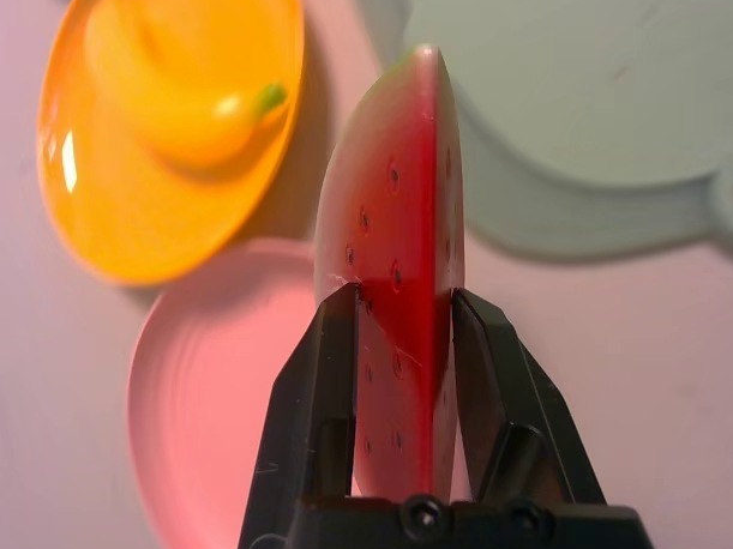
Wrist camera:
Prompt: Tell me the distance from the camera to point <318, 121>. Answer in millimeters. A rough figure will do. Reply in plain English.
Response: I'd say 223 millimeters.

Prompt: depth of the red watermelon wedge @ <396, 288>
Answer in millimeters. A rough figure will do. Reply in plain English. Write 'missing' for anything that's not in the picture.
Response: That's 116 millimeters.

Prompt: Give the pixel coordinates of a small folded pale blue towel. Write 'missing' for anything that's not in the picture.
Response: missing

